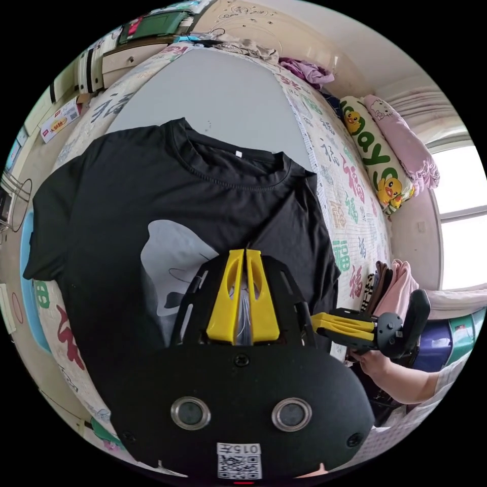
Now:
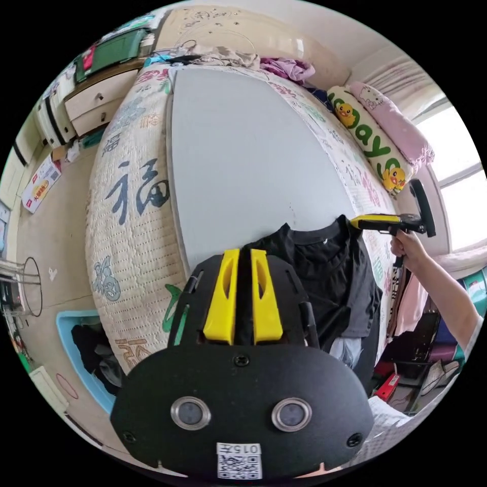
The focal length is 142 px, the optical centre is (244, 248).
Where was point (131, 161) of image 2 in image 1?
[118, 93]
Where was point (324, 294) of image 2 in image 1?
[213, 202]
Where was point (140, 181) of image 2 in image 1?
[115, 103]
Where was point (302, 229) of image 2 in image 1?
[212, 138]
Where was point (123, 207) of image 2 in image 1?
[98, 115]
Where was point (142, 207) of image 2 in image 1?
[107, 114]
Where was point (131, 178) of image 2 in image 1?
[112, 101]
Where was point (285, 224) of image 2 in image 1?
[183, 118]
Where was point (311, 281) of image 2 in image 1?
[195, 176]
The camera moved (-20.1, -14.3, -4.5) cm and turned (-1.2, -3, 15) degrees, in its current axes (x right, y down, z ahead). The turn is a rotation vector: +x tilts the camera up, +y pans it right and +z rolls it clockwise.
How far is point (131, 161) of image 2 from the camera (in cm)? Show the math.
Match in image 1: (118, 93)
Lens distortion: too large to triangulate
Depth ~ 17.5 cm
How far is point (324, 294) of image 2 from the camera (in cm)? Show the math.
Match in image 1: (213, 202)
Lens distortion: too large to triangulate
Depth ~ 23.6 cm
